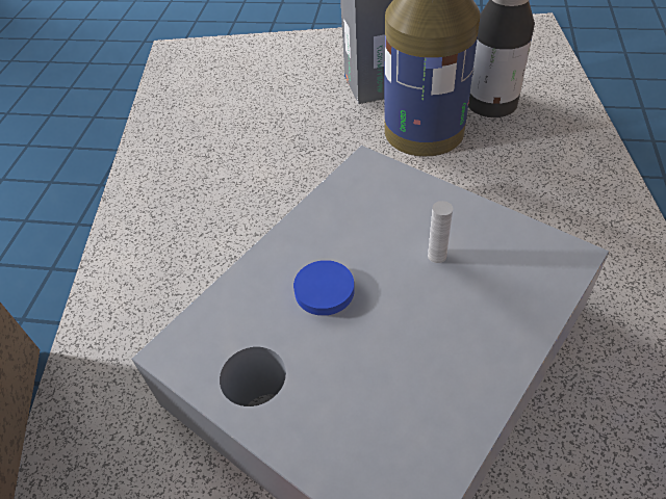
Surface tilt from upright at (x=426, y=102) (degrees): 0°
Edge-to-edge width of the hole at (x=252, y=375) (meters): 0.03 m
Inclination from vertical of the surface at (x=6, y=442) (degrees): 0°
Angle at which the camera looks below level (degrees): 49°
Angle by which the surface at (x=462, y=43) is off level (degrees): 90°
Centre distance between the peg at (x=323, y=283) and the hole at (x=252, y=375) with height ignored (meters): 0.06 m
